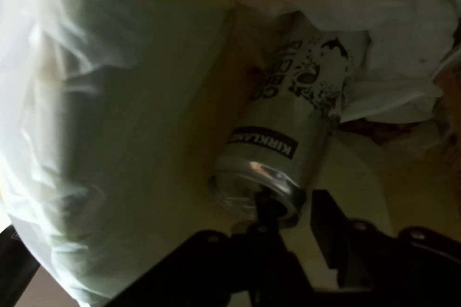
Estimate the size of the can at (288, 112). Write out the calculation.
Actual span ≈ 11.6 cm
Endpoints: (244, 218), (323, 31)
Span in pixels = √((323 − 244)² + (218 − 31)²) = 203 px
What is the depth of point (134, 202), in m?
0.13
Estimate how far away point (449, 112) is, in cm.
20.9
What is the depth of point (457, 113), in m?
0.20
